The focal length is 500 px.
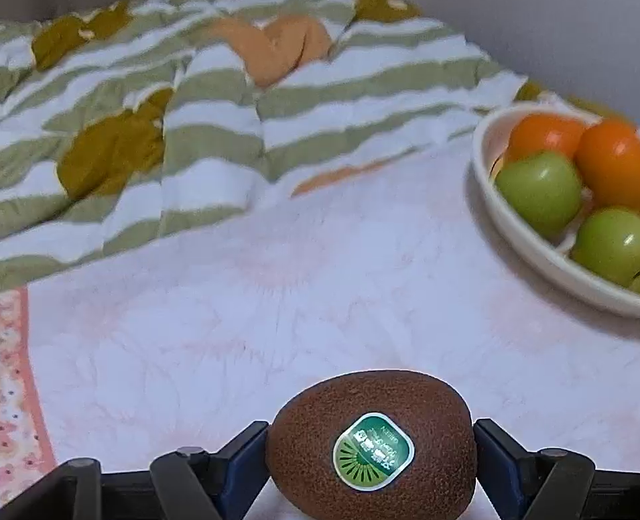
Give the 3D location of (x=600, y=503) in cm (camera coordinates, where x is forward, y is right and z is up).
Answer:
(8.3, 5.8, -5.0)

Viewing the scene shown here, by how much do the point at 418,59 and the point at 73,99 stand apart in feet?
1.867

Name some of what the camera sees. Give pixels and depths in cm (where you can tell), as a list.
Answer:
- brown kiwi [373, 454]: 12.1 cm
- rumpled green-striped quilt [139, 119]: 62.7 cm
- white bowl [547, 246]

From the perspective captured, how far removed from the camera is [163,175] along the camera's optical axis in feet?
1.744

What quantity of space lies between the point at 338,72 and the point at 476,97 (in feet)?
0.740

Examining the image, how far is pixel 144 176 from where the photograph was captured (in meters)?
0.547

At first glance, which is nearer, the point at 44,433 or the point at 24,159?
the point at 44,433

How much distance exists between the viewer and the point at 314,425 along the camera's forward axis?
13.0 centimetres

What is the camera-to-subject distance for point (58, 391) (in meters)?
0.206

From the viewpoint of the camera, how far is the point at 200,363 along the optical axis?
0.222 metres

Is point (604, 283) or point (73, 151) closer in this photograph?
point (604, 283)

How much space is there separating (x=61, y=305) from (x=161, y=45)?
27.26 inches

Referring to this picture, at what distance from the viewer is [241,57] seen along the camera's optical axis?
2.328ft

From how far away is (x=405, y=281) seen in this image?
0.261 metres

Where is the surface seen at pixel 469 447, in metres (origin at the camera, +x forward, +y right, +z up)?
(0.127, 0.041, -0.051)

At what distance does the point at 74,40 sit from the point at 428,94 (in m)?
0.683

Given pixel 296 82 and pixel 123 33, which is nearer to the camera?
pixel 296 82

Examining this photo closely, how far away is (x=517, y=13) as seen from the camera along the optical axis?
929 millimetres
